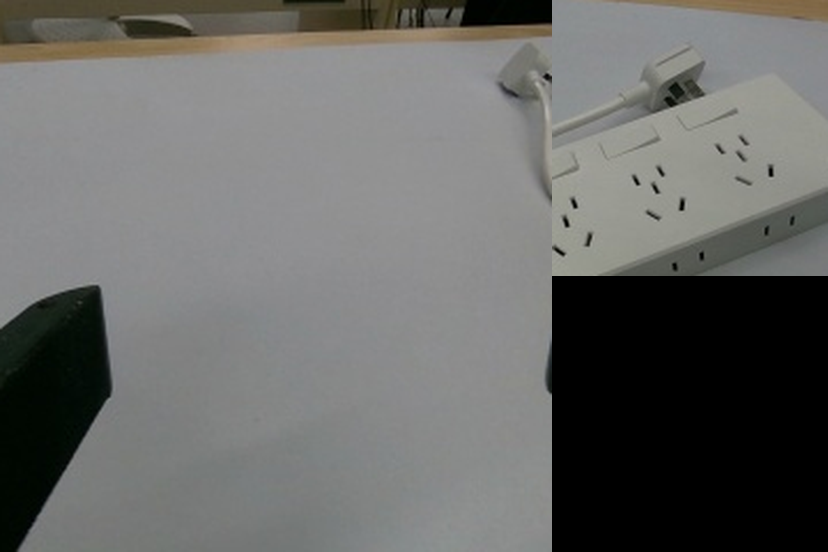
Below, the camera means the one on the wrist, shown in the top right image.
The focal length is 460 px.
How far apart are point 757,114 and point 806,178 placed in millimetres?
47

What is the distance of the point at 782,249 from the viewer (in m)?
0.213

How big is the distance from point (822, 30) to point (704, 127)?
153mm

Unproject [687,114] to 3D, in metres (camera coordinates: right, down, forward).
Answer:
(-0.002, -0.012, 0.248)

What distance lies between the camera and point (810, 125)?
238 millimetres

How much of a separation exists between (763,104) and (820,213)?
6.6cm

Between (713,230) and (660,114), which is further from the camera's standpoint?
(660,114)

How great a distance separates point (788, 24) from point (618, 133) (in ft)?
0.584

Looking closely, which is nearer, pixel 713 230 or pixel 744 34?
pixel 713 230

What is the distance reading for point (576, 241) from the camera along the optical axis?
191 millimetres

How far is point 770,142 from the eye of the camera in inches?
9.05

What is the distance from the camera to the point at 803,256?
21.1cm

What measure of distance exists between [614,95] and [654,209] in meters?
0.126

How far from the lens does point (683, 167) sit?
0.722 feet

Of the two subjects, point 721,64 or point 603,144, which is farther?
point 721,64

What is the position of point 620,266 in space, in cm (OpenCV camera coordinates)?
(-2.8, 5.2, 18.1)

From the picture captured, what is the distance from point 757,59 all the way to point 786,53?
0.066 ft

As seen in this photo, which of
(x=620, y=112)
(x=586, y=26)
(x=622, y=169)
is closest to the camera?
(x=622, y=169)

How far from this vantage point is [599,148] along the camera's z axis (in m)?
0.233

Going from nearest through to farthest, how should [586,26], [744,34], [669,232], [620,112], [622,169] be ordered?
[669,232] → [622,169] → [620,112] → [744,34] → [586,26]

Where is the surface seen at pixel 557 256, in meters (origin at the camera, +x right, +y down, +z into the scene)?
(-0.056, 0.050, 0.185)

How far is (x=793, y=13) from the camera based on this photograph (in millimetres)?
400

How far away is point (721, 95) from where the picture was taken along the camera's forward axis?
0.259m
